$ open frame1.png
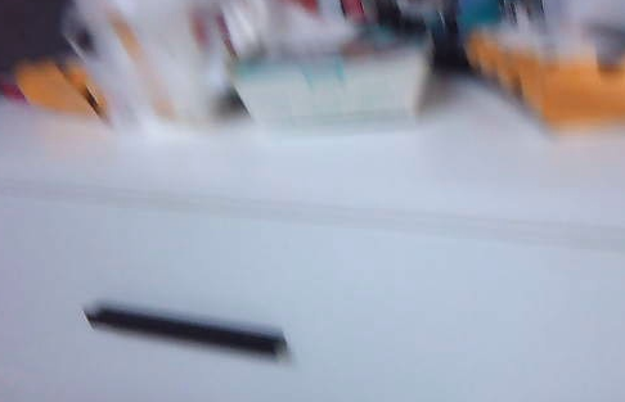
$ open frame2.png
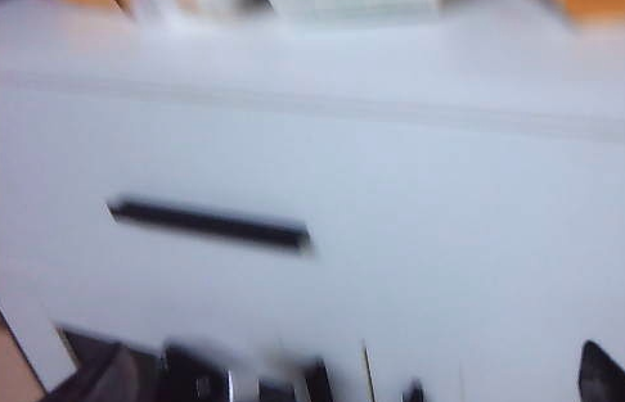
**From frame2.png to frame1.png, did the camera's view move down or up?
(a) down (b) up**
(b) up

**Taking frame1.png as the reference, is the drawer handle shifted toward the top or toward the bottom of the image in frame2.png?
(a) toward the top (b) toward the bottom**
(a) toward the top

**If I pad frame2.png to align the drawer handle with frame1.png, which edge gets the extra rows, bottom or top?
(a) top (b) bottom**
(a) top

